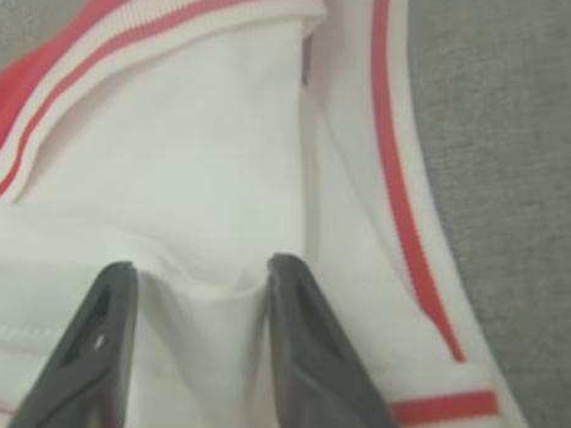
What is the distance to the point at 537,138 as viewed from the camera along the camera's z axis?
12.5cm

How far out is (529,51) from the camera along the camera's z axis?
0.136 m

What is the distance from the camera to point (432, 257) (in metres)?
0.122

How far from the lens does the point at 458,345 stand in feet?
0.369

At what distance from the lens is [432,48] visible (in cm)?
14.6

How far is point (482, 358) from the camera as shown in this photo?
0.110 meters

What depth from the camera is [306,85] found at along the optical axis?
0.531 feet

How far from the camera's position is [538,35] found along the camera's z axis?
0.136 metres

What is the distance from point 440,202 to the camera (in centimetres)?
12.7
